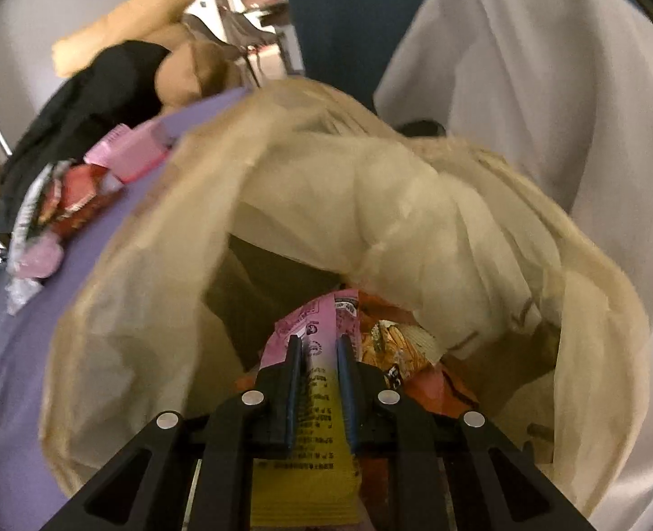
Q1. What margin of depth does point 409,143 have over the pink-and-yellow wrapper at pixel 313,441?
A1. 87 millimeters

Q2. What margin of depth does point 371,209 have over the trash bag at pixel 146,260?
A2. 41 millimeters

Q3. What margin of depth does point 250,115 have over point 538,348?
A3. 52 millimeters

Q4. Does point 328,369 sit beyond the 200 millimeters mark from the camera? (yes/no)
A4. no

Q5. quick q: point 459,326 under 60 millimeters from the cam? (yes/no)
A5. no

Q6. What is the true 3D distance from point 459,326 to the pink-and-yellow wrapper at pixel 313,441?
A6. 83 millimeters

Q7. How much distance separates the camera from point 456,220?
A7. 124 millimeters

